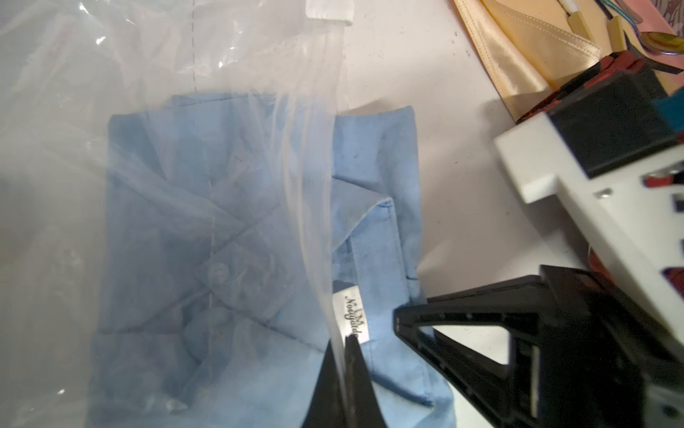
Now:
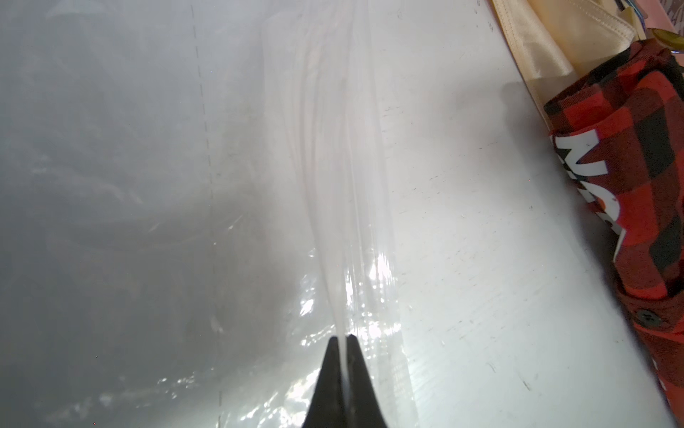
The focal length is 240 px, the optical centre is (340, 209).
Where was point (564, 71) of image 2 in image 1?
[539, 87]
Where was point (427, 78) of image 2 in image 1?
[406, 106]
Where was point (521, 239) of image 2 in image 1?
[498, 243]
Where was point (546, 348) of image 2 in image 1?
hidden
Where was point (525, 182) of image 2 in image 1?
[502, 191]
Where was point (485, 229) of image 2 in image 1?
[460, 235]
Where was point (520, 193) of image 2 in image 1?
[497, 201]
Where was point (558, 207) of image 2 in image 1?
[536, 212]
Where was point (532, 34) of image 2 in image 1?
[506, 56]
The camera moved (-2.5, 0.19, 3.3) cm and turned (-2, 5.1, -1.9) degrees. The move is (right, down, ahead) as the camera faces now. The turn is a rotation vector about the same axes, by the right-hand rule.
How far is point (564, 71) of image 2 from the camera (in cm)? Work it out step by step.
In image 1: (539, 87)
Lens distortion: small, but non-square pixels can throw off triangulation
Depth by eye ≈ 22.1 cm
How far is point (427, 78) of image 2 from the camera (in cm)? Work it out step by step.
In image 1: (406, 106)
Lens distortion: small, but non-square pixels can throw off triangulation
Depth by eye ≈ 19.1 cm
